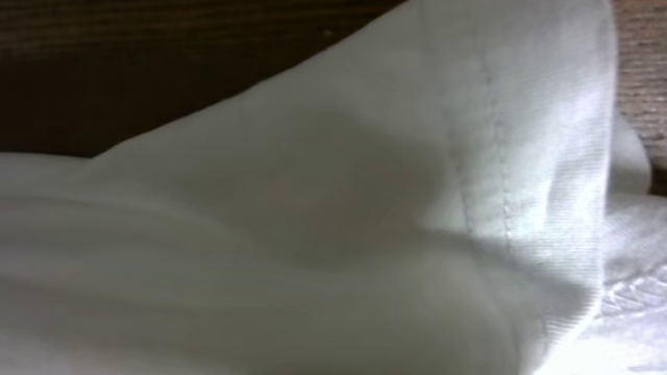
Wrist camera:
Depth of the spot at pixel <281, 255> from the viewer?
82 mm.
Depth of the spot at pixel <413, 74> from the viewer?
64 mm.
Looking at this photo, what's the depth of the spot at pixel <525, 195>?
70 mm.
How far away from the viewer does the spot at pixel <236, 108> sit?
73 mm.
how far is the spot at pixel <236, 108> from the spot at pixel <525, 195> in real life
64 mm.
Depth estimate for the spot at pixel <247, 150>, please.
75 mm.
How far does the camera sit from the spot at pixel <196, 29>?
68 mm.
